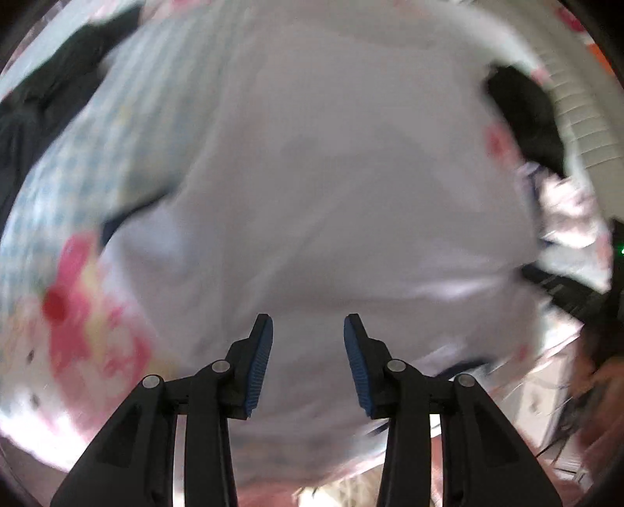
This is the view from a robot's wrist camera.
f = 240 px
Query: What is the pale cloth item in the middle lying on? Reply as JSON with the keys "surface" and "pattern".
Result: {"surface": "bedding", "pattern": "blue and white checks with pink cartoon characters"}
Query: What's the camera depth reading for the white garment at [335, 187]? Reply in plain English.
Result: It's about 20 cm away.
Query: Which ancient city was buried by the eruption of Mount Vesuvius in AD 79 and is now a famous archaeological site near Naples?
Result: The city was Pompeii.
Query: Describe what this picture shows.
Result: A black two-fingered gripper is held above a white garment with dark trim, spread out on patterned bedding with some dark items around it.
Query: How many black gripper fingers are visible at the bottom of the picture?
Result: Two fingers
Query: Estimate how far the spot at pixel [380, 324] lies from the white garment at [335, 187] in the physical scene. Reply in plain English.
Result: My estimate is 12 cm.
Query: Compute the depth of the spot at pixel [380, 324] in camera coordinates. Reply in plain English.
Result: The camera is 19 cm from the spot at pixel [380, 324].
